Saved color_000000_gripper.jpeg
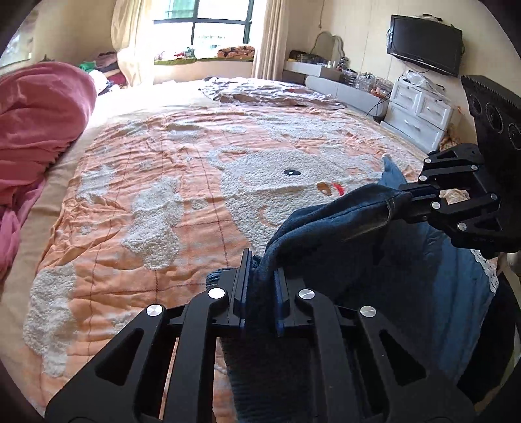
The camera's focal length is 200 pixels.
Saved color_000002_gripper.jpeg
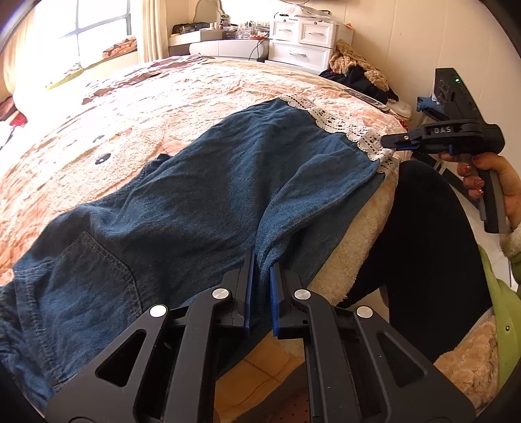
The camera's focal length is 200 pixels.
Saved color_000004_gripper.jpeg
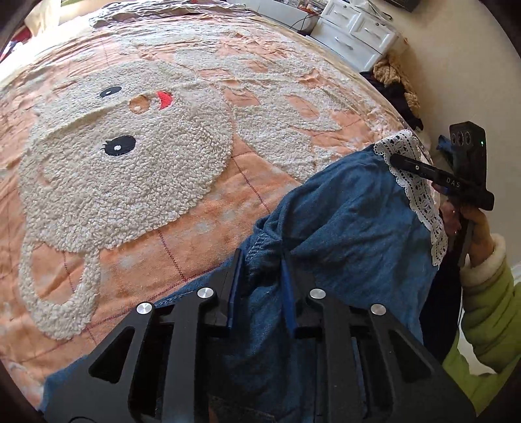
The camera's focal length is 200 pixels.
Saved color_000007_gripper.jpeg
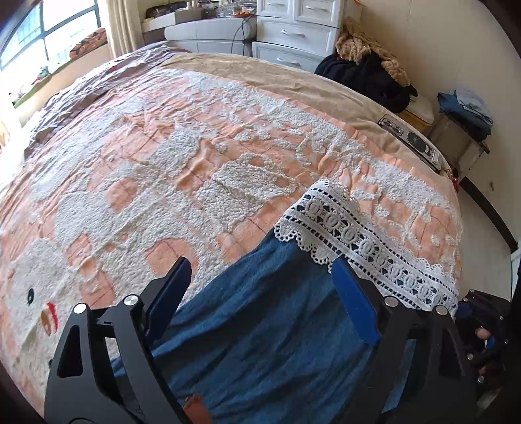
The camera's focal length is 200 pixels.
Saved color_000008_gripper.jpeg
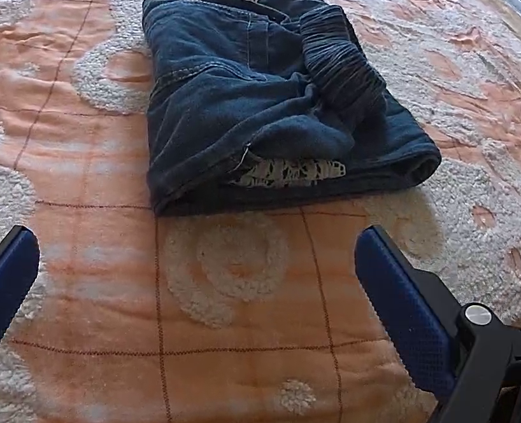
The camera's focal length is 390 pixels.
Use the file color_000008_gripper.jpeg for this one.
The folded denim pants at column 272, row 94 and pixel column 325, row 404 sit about 15.6 cm from each other.
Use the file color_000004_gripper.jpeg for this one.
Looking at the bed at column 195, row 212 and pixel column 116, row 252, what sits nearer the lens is pixel column 116, row 252.
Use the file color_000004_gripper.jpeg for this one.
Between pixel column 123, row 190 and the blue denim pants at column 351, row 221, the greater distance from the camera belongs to the blue denim pants at column 351, row 221.
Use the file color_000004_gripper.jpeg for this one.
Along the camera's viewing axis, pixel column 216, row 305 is 7.1 cm out.
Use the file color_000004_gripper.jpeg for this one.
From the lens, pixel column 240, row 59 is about 28.2 cm away.
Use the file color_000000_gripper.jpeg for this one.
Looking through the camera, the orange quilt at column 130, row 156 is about 36.2 cm away.
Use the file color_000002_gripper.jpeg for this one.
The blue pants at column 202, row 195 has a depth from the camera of 15.0 cm.
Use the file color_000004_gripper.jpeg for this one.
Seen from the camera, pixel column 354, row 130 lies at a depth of 27.9 cm.
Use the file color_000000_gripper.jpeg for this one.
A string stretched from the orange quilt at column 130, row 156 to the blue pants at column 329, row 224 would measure 42.8 cm.
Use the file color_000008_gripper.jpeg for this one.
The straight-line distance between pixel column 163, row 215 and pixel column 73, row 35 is 19.4 cm.
